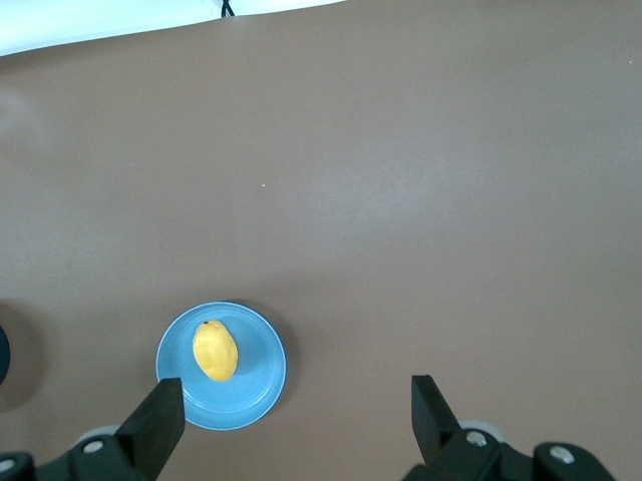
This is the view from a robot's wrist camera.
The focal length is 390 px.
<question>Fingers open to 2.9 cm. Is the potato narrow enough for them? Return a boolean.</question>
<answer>false</answer>
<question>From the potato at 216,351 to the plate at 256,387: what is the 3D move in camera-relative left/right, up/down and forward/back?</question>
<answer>right: 5.0 cm, down: 6.9 cm, forward: 4.5 cm</answer>
